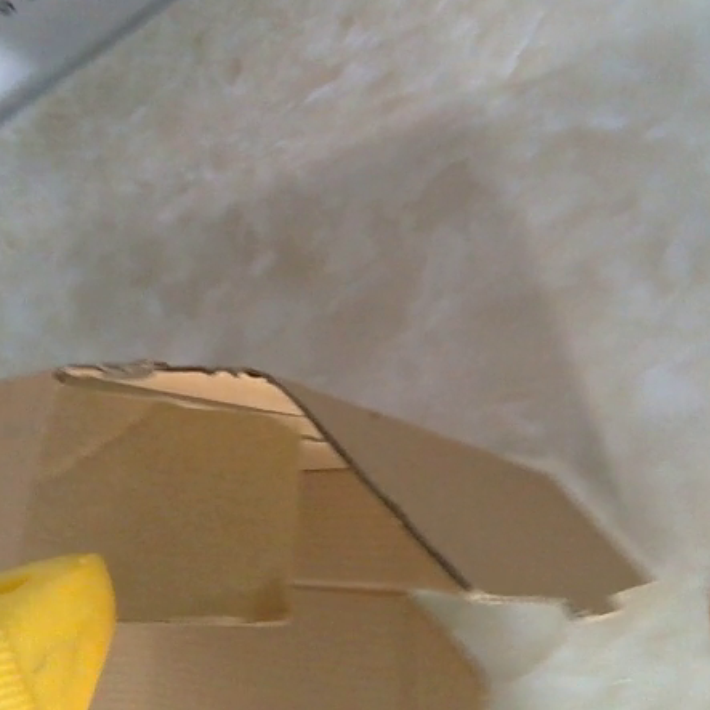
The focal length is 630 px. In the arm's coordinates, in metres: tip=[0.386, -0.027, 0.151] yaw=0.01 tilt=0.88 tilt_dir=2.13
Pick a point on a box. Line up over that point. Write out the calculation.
Box: at (322, 561)
Where the gripper would land: (636, 549)
Gap right in the picture ≈ -0.127 m
Gap up in the picture ≈ -0.007 m
Picture right, in the arm's axes = (cos(yaw), sin(yaw)) = (cos(0.01), sin(0.01)) = (1.000, 0.010)
Picture up, in the arm's axes = (-sin(yaw), cos(yaw)) = (-0.010, 1.000)
Move = gap right * picture right + gap up * picture up = -0.127 * (1.000, 0.010) + (-0.007) * (-0.010, 1.000) = (-0.127, -0.008) m
Target = tip + move = (0.386, -0.027) + (-0.127, -0.008) = (0.259, -0.035) m
Length of the move = sqrt((-0.127)^2 + (-0.008)^2) = 0.127 m
Lined up before the move (within 0.02 m)? 0.127 >= 0.02, so no
